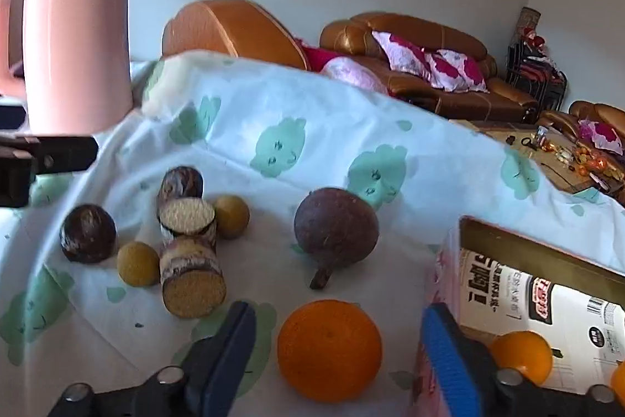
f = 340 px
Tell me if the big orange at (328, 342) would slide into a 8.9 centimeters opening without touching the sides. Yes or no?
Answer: Yes
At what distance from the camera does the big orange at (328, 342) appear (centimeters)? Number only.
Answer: 13.3
